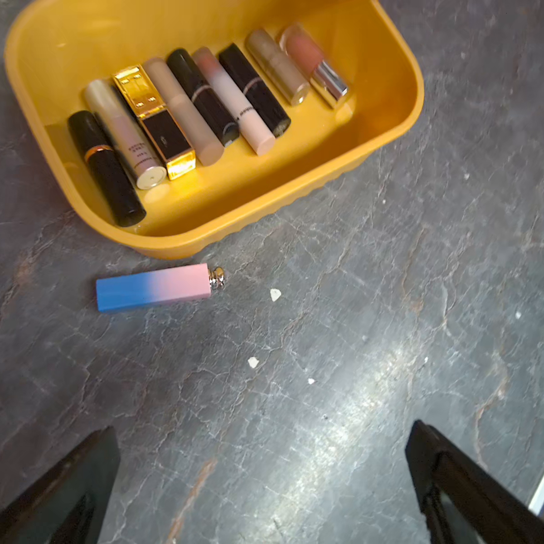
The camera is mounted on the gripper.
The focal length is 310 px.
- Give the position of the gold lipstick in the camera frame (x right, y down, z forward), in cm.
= [-9.0, -12.2, 22.0]
